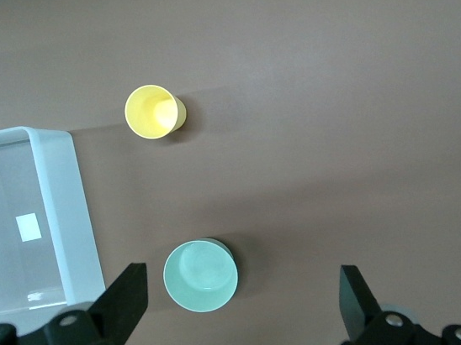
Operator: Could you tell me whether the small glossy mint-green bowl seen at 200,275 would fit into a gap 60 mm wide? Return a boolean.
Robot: False
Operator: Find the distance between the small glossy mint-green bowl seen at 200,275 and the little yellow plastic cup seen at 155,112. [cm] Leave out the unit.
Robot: 29.4
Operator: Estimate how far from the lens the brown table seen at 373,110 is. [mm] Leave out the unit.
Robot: 531
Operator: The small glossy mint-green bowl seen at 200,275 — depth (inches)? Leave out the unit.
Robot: 22.6
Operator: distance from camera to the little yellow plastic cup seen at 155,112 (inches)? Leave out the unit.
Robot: 21.2
